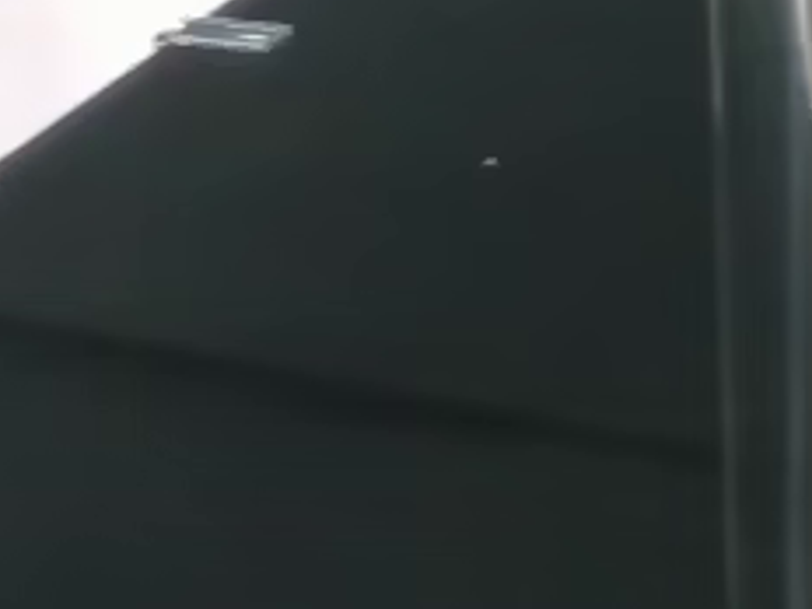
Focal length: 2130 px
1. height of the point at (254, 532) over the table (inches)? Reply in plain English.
It's 0.0 inches up.
